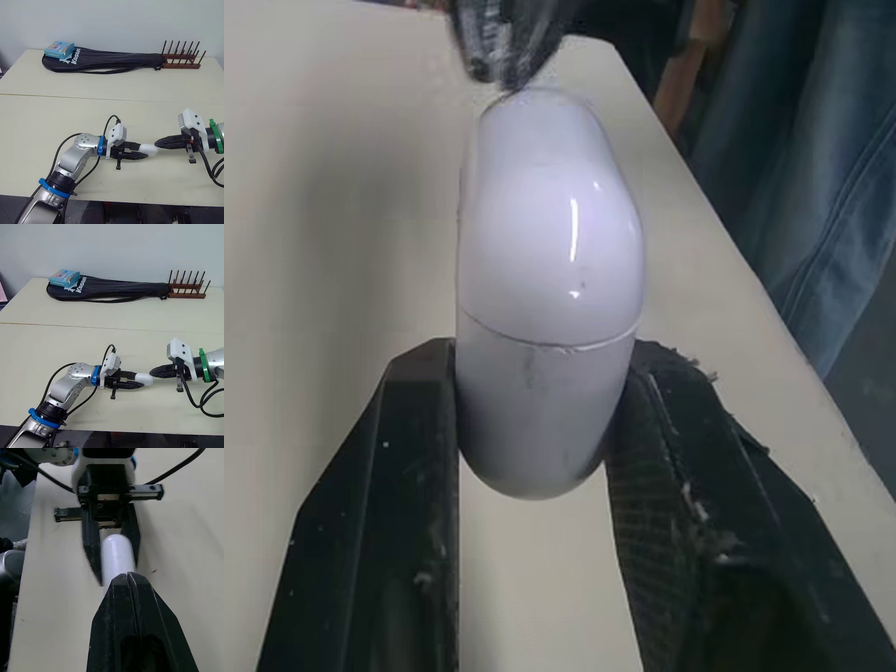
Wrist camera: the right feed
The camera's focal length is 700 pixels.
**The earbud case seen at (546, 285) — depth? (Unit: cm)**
6.7

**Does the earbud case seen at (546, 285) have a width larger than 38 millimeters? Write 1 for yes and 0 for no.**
0

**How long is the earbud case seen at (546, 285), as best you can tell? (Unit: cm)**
4.9

